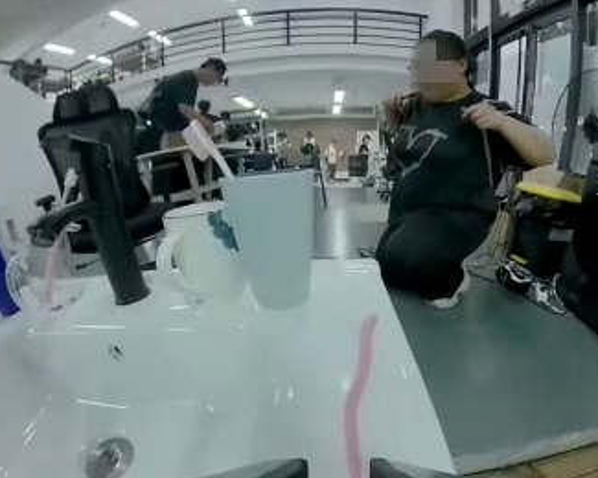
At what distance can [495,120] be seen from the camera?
0.774m

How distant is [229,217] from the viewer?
25.5 centimetres

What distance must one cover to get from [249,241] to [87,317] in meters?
0.238

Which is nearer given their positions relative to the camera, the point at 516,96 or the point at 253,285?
the point at 253,285

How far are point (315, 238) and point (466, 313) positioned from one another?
1.416 m

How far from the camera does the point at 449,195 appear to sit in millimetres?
945

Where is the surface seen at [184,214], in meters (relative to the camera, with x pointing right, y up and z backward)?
(-0.107, 0.026, -0.267)

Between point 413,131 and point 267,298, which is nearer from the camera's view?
point 267,298

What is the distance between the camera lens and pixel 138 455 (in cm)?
21.3

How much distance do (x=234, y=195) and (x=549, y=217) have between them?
73.51 inches

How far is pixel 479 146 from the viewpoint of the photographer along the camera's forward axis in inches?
34.92

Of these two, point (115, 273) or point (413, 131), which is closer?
point (115, 273)

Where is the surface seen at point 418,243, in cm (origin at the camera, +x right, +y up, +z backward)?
(43.8, -0.2, -98.9)

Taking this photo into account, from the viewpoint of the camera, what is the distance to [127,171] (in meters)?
1.478

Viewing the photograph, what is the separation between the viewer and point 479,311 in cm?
111.2

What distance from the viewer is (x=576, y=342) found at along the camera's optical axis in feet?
2.655

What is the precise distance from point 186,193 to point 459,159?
1.766 meters
